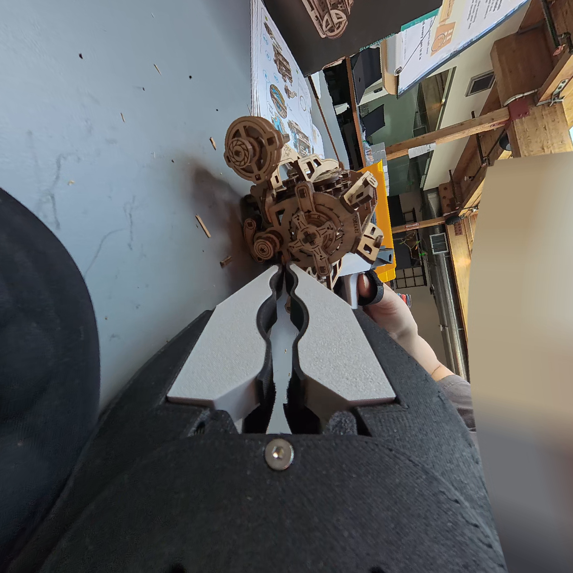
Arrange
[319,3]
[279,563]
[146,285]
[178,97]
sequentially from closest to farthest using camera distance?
[279,563] < [146,285] < [178,97] < [319,3]

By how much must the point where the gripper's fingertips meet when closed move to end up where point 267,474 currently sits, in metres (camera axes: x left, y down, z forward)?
(0.003, 0.051, -0.105)

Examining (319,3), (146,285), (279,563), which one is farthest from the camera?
(319,3)

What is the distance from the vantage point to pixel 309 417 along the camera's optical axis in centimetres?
17.6

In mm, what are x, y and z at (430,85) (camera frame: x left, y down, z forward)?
(-2806, -3922, 4684)

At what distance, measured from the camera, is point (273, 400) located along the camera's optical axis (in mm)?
166

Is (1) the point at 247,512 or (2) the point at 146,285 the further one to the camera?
(2) the point at 146,285

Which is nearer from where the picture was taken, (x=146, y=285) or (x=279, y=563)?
(x=279, y=563)

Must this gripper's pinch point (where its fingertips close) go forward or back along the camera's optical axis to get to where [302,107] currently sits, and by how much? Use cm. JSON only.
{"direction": "forward", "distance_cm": 13.3}

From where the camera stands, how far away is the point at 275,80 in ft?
0.782

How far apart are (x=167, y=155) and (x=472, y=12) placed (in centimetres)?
57.7

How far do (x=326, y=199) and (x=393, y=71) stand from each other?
0.444 meters

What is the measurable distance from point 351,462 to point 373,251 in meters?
0.118

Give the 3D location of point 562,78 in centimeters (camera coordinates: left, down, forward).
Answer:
(-361.9, -272.4, 315.0)

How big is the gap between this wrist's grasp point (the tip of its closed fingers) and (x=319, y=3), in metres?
0.302

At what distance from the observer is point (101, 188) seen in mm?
82

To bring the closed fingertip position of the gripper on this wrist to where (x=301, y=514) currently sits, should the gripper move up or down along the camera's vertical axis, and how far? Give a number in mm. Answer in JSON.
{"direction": "down", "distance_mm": 54}

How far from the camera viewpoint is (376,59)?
96.93 inches

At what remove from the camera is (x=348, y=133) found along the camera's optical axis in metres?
2.314

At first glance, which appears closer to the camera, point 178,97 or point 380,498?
point 380,498

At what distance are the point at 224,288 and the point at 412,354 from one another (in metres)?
0.343

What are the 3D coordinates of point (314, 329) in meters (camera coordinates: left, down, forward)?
(-0.010, 0.015, 0.086)

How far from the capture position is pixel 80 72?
0.262 ft

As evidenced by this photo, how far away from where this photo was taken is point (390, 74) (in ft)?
1.358

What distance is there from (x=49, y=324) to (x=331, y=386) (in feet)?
0.223

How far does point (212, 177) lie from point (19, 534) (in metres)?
0.143

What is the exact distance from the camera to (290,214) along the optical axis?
0.457ft
